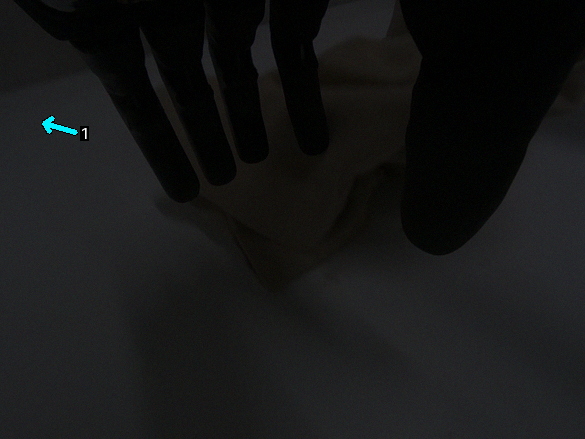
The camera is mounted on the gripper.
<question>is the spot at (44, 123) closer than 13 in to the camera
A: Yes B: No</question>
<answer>B: No</answer>
